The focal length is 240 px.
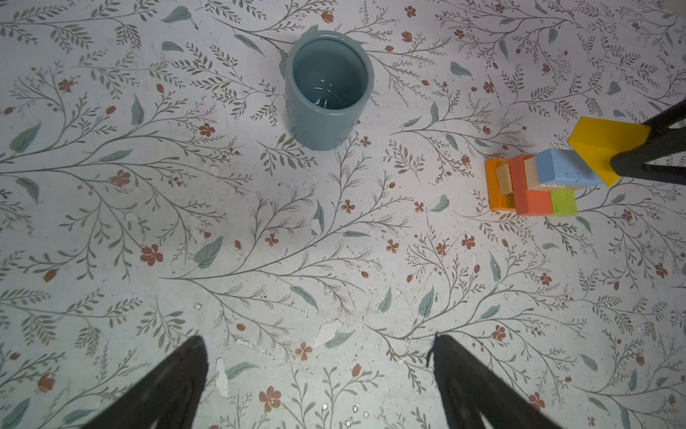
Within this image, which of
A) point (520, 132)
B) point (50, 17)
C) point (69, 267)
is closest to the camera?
point (69, 267)

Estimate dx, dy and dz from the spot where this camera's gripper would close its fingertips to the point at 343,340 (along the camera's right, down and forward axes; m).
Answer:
(0.021, 0.067, 0.143)

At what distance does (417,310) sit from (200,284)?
0.218 metres

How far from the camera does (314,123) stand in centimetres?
21.3

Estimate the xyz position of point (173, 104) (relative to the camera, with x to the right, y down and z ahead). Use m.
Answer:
(-0.156, -0.106, 0.253)

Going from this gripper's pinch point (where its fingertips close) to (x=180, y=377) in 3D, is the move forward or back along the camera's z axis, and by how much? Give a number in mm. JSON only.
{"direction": "back", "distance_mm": 17}

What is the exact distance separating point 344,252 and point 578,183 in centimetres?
23.3

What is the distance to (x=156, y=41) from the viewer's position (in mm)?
263

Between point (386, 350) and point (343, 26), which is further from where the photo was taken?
point (343, 26)

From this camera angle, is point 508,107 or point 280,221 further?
point 508,107

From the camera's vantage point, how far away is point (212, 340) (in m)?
0.220

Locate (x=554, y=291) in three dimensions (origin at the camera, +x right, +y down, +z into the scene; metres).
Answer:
(0.273, 0.088, 0.284)

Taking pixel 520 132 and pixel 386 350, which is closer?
pixel 386 350

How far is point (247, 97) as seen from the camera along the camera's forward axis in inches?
10.55

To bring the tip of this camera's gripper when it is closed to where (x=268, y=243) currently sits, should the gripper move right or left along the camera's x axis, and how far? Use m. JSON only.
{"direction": "left", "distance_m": 0.054}

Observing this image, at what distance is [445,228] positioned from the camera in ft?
0.908

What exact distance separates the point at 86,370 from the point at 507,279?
0.421 metres

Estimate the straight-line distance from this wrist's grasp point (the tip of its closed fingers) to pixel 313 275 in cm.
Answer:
15.0

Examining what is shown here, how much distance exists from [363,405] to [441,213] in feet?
0.666

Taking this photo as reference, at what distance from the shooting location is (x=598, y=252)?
0.304m

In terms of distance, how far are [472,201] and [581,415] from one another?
0.240 meters

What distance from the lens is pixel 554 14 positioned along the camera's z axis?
370mm

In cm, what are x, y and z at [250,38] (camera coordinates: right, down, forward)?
(-8.4, -19.0, 28.2)

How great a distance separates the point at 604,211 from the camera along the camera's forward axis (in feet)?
1.040

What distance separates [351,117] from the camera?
0.679ft

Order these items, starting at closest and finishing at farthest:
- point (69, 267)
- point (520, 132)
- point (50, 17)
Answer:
point (69, 267), point (50, 17), point (520, 132)

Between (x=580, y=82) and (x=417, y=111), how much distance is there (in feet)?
0.896
